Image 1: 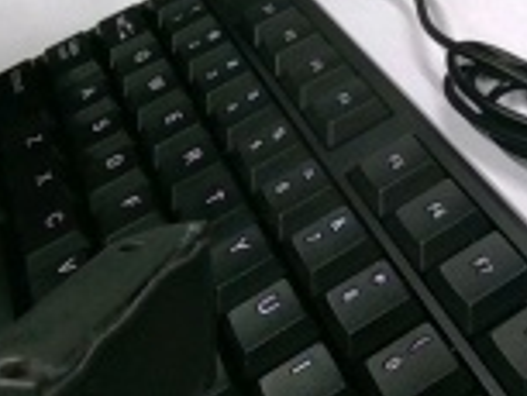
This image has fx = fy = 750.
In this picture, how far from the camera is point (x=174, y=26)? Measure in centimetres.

24.9 cm

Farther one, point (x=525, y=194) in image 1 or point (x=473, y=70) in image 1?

Point (x=473, y=70) in image 1

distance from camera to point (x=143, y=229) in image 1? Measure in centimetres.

19.0 cm

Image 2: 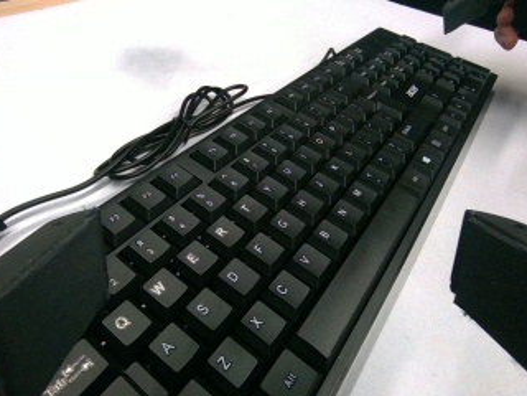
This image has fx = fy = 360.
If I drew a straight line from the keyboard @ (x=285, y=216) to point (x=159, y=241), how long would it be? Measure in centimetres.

6.2 cm

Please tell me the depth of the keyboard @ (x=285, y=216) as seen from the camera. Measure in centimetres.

17.7 cm

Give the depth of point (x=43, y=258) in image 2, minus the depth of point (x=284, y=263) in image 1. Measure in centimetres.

-10.9 cm

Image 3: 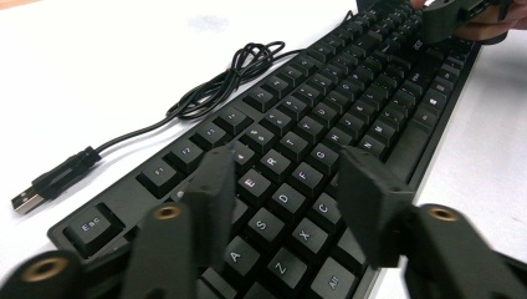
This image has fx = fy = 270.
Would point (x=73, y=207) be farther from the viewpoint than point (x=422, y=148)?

No

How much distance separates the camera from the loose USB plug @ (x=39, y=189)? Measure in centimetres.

14.1 cm

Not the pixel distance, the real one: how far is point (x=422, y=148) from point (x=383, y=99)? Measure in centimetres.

4.8 cm

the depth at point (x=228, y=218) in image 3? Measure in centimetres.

8.6 cm

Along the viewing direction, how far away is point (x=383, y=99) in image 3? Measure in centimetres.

20.3 cm

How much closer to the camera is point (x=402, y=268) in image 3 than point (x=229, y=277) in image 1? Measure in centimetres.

3.1 cm

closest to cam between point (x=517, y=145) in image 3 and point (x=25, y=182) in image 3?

Point (x=25, y=182) in image 3

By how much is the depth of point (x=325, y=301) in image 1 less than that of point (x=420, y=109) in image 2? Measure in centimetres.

12.3 cm

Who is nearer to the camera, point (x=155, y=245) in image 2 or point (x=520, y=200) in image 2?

Point (x=155, y=245) in image 2

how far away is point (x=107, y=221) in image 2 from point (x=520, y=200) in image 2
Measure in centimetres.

26.0 cm

